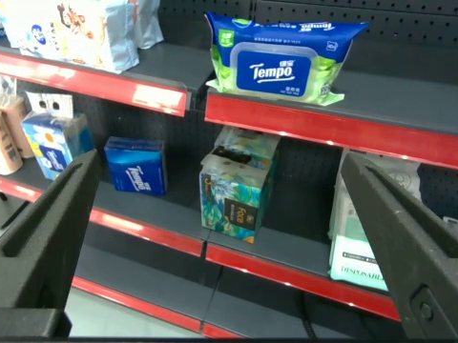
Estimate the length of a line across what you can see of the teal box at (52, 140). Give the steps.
Real size ≈ 17.2 cm
Edges: (32, 150), (87, 125)
Size in the image = √((87 − 32)² + (150 − 125)²) = 60 px
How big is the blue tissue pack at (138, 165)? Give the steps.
Real size ≈ 14.8 cm
Edges: (108, 163), (165, 168)
Size in the image = √((165 − 108)² + (168 − 163)²) = 57 px
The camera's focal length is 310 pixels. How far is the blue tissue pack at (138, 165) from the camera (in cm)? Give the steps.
Depth = focal length × real size ÷ size in the image = 310 × 14.8 ÷ 57 = 80.5 cm
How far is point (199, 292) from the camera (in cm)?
104.3
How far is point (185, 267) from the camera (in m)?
1.11
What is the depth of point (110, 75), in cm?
50.8
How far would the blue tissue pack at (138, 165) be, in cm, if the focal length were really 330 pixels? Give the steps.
Depth = focal length × real size ÷ size in the image = 330 × 14.8 ÷ 57 = 85.7 cm
